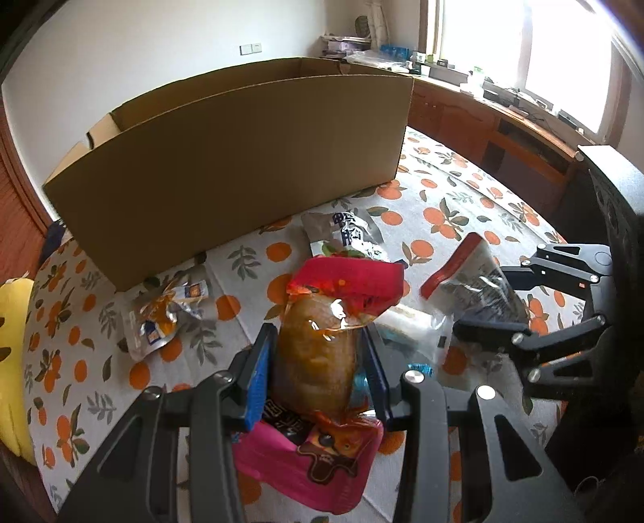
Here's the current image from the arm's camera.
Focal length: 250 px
Q1. How far away from the viewer does the brown snack at x=322, y=341 sit?
A1. approximately 3.7 in

Q2. Can you tell me whether the pink packet at x=314, y=463 or point x=403, y=439 is closer to the camera?
A2. the pink packet at x=314, y=463

Q3. Say which is nearer to the lens: point x=330, y=413 or the open cardboard box at x=225, y=169.
A3. point x=330, y=413

